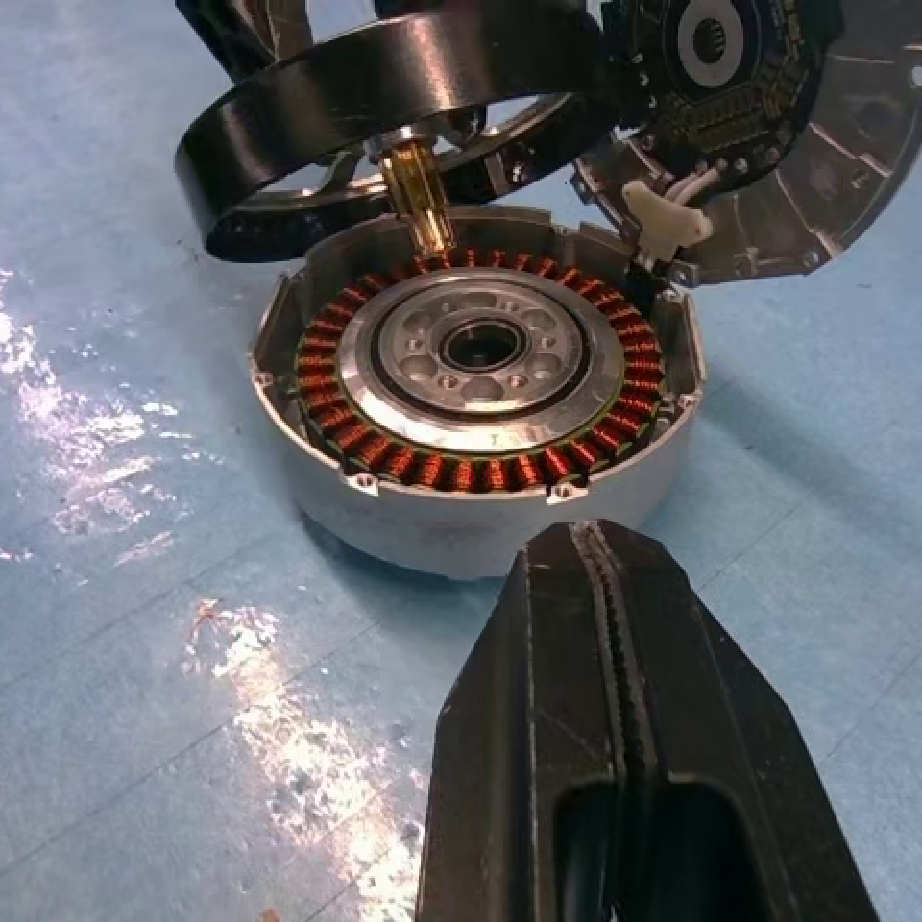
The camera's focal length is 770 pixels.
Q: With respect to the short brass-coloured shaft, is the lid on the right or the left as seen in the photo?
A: Right
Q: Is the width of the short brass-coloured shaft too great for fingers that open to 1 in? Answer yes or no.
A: No
